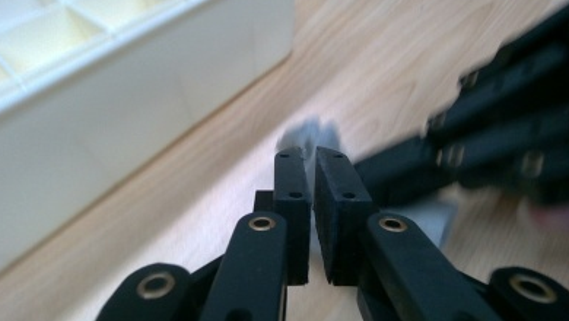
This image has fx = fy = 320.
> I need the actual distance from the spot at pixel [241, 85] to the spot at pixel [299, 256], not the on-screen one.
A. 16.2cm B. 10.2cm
A
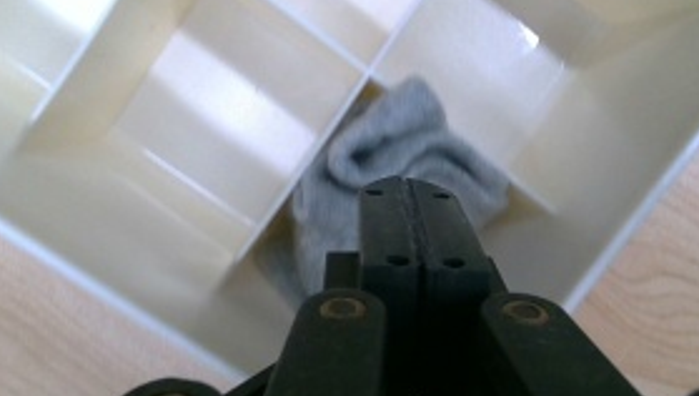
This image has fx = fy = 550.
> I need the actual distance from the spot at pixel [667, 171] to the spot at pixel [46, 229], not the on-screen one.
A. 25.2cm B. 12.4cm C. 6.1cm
B
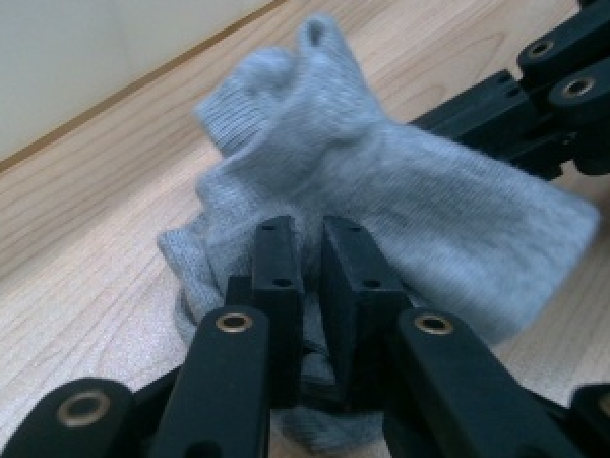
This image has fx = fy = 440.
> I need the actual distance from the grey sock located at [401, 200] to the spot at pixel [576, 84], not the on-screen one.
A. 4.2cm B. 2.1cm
A
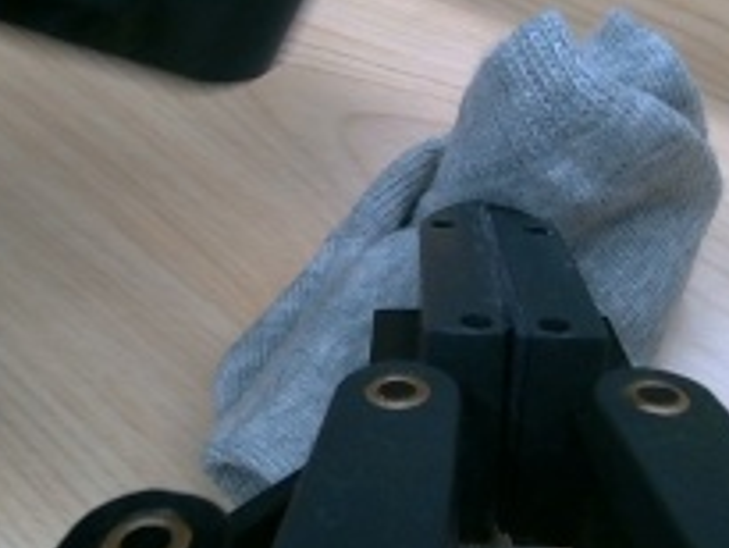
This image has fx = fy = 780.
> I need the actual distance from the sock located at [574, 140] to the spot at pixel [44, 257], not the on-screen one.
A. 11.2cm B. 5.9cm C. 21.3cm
A
